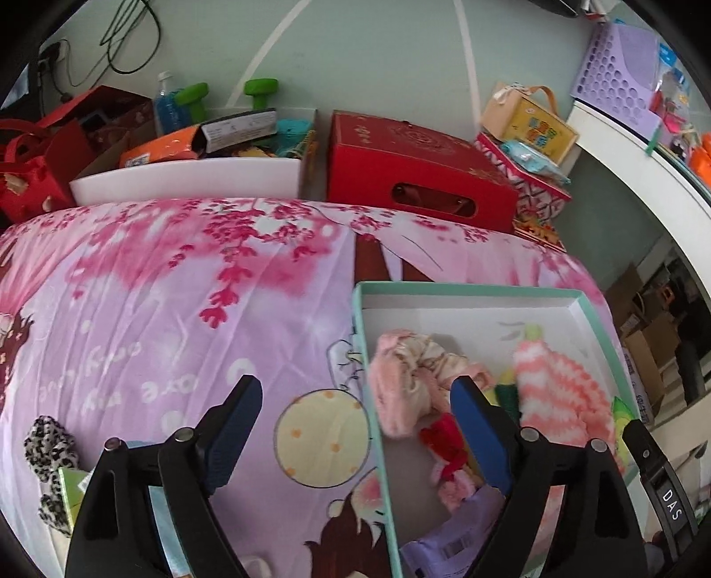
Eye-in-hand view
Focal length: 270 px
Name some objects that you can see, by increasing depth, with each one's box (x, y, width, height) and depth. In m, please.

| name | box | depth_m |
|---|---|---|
| pink striped fuzzy sock | [514, 339, 101, 217] | 0.129 |
| pink scrunchie | [368, 329, 127, 109] | 0.145 |
| red fabric toy | [419, 413, 48, 68] | 0.146 |
| orange box | [119, 125, 88, 43] | 0.242 |
| white cardboard box | [70, 157, 242, 49] | 0.289 |
| red cardboard box | [327, 111, 191, 122] | 0.347 |
| green dumbbell | [244, 78, 35, 32] | 0.382 |
| red cardboard box | [474, 132, 97, 93] | 0.446 |

